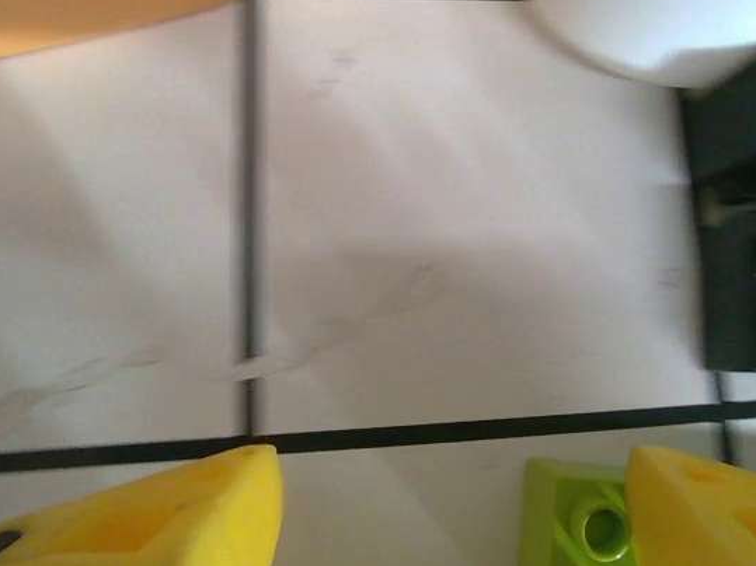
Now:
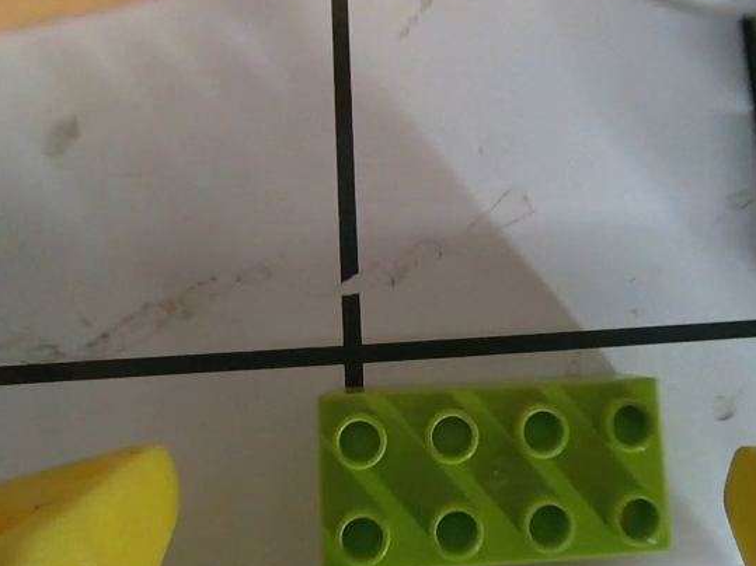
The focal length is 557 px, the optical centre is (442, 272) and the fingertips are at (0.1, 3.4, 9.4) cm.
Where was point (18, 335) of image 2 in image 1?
out of view
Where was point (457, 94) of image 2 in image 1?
[376, 162]
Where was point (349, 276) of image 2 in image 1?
[248, 359]
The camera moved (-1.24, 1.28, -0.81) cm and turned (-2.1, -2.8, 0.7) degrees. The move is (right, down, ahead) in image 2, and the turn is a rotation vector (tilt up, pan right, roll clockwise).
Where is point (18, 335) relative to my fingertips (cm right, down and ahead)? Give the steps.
In image 1: out of view, so can't triangulate
Depth: about 11.6 cm
Right of the camera = (x - centre x) * depth / focal length = (18 - 442) * 11.6 / 557 = -8.8 cm
Down from the camera = (y - centre y) * depth / focal length = (335 - 272) * 11.6 / 557 = 1.3 cm
From the fingertips = (right, down, depth) - fingertips = (-8.8, 1.3, 11.6) - (0.1, 3.4, 9.4) = (-8.9, -2.1, 2.2) cm
Would closing now pinch that exact spot? no
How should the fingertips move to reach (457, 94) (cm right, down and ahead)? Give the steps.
In image 1: (376, 162)
Lens distortion: small
With the camera's turn undone = (376, 162) rotated by (2.1, 2.8, -0.7) degrees = (402, 142)
Parallax in x = 402 - 457 = -55 px
Pixels from centre = 402 - 442 = -40 px
Depth = (focal length * move right - pixels from centre * move ahead) / parallax = (557 * (-1.24) - (-40) * (-0.81)) / (-55) = (-690.68 - 32.4) / (-55) = -723.08 / (-55) = 13.1 cm
Right of the camera = (x - centre x) * depth / focal length = (457 - 442) * 13.1 / 557 = 0.4 cm
Down from the camera = (y - centre y) * depth / focal length = (94 - 272) * 13.1 / 557 = -4.2 cm
From the fingertips = (right, down, depth) - fingertips = (0.4, -4.2, 13.1) - (0.1, 3.4, 9.4) = (0.3, -7.6, 3.7) cm
Would closing now pinch that exact spot? no
